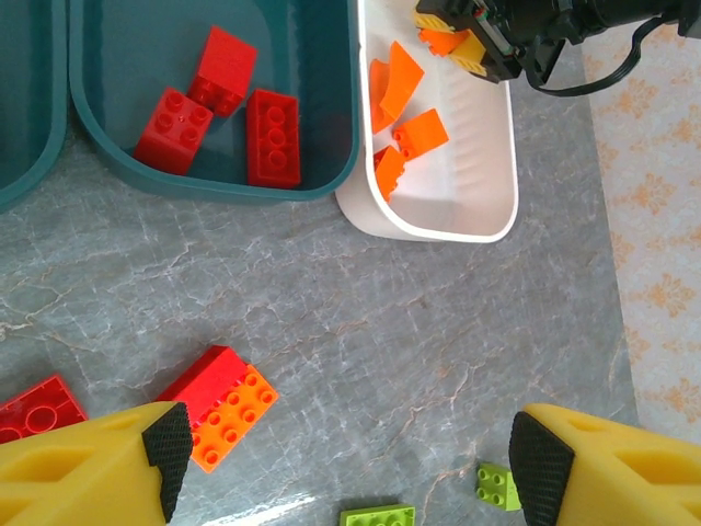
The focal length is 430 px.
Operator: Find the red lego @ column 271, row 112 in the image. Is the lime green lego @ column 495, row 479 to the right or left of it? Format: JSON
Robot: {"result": "right"}
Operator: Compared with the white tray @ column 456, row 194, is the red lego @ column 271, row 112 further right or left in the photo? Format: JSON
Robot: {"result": "left"}
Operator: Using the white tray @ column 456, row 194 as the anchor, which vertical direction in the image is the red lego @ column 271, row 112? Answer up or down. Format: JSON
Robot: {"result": "up"}
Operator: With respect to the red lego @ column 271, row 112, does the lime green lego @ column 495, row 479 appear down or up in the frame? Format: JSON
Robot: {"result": "down"}
